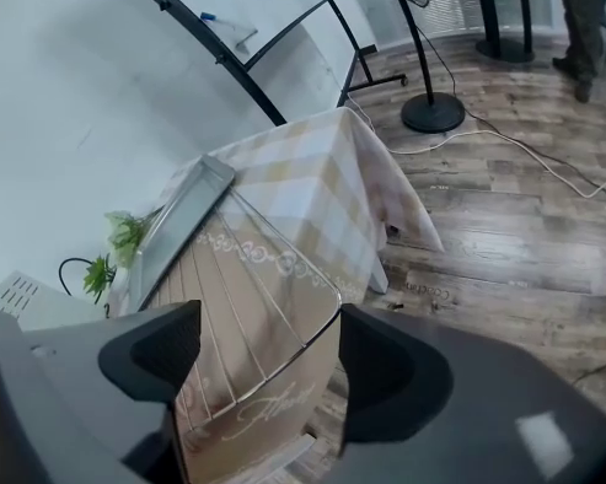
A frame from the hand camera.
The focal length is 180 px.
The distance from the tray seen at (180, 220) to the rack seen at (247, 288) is 0.233m.
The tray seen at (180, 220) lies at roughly 0.285m from the camera.
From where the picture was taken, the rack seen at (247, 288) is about 0.147m away.
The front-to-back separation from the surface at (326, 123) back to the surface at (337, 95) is 1.088m.
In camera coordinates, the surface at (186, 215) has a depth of 0.278m.
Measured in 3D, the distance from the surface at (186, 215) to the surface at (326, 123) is 0.265m.
